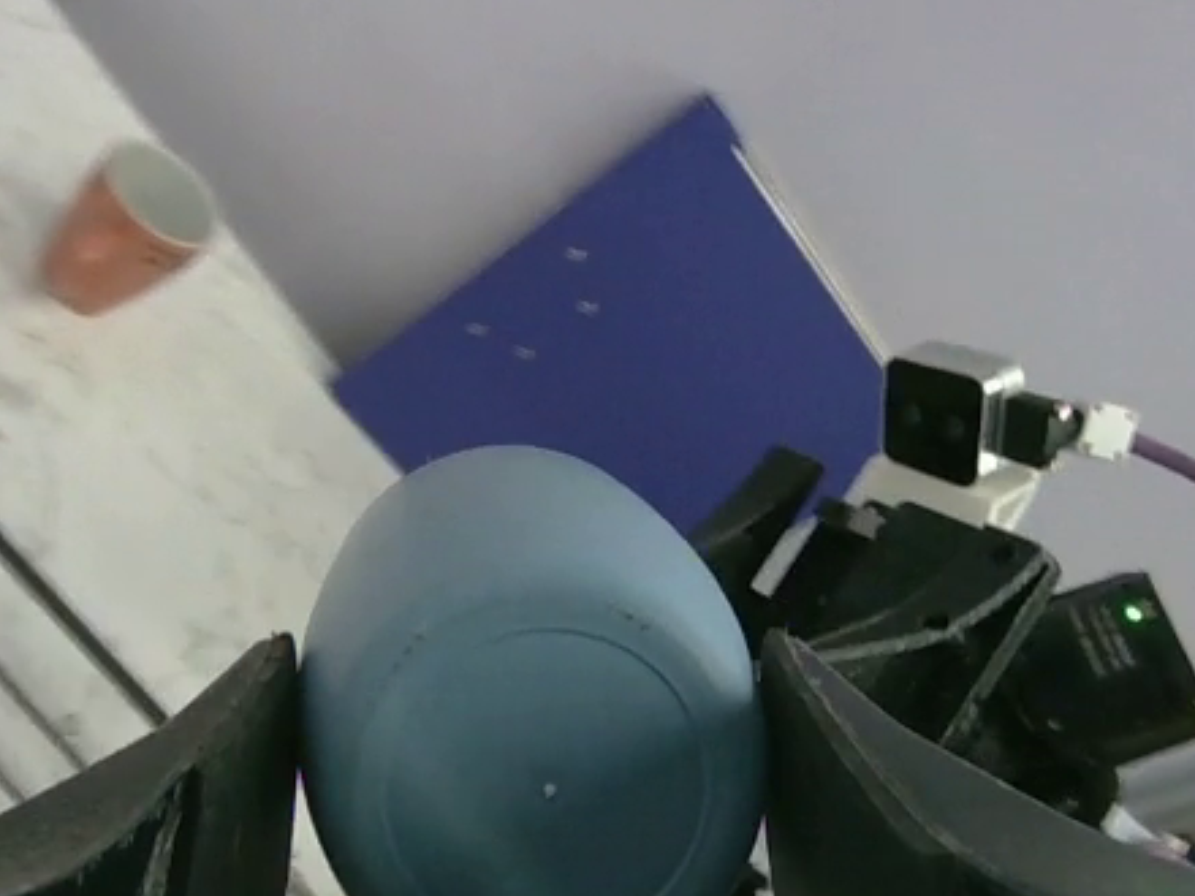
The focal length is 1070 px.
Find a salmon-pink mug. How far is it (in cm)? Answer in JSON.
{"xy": [139, 218], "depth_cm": 53.6}
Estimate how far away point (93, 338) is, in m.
0.596
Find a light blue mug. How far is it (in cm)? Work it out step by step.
Pixel: (530, 761)
Endpoints: (305, 724), (761, 724)
Size in pixels = 761 - 305 = 456 px
True size: about 5.4 cm
Depth = focal length * true size / size in pixels = 1070 * 5.4 / 456 = 12.7 cm
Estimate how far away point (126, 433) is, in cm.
58.4
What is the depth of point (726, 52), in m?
0.664
